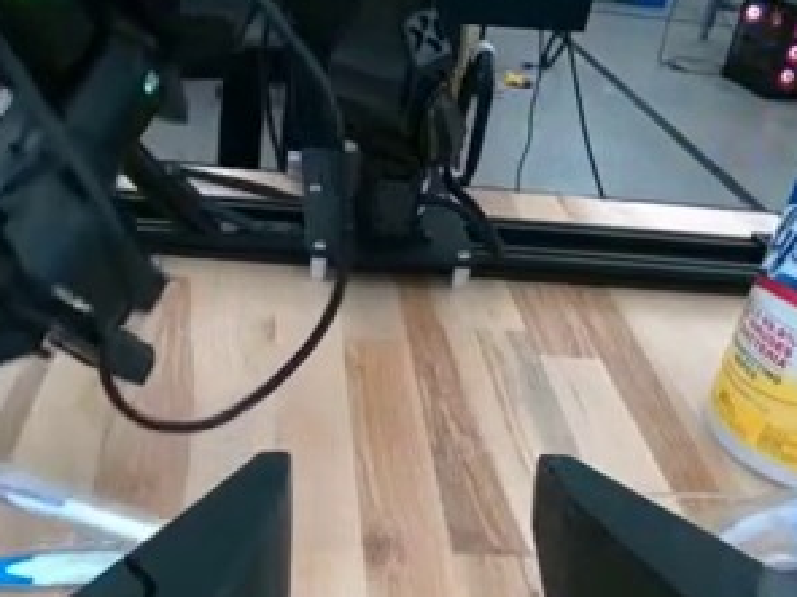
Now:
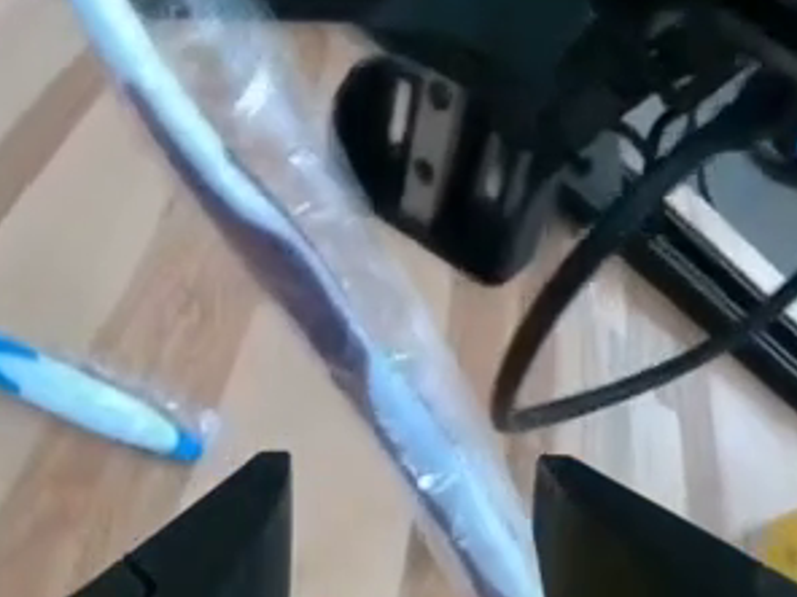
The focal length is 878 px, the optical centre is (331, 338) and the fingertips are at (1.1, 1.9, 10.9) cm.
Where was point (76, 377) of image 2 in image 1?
[64, 555]
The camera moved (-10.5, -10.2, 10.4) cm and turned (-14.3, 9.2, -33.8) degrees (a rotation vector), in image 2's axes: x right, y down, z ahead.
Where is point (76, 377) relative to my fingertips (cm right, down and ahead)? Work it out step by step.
Same point in image 1: (64, 555)
Lens distortion: small
Corrected for the turn = (64, 555) rotated by (14.3, -9.2, 33.8) degrees = (-107, 113)
Shift in y = 113 - 377 = -264 px
Pixels from centre = 113 - 338 = -225 px
Depth = (focal length * move down - pixels from centre * move ahead) / shift = (878 * (-10.2) - (-225) * 10.4) / (-264) = (-8955.6 - (-2340)) / (-264) = -6615.6 / (-264) = 25.1 cm
Right of the camera = (x - centre x) * depth / focal length = (76 - 331) * 25.1 / 878 = -7.3 cm
Down from the camera = (y - centre y) * depth / focal length = (377 - 338) * 25.1 / 878 = 1.1 cm
From the fingertips = (right, down, depth) - fingertips = (-7.3, 1.1, 25.1) - (1.1, 1.9, 10.9) = (-8.4, -0.8, 14.2) cm
Would the fingertips close on that exact spot? no
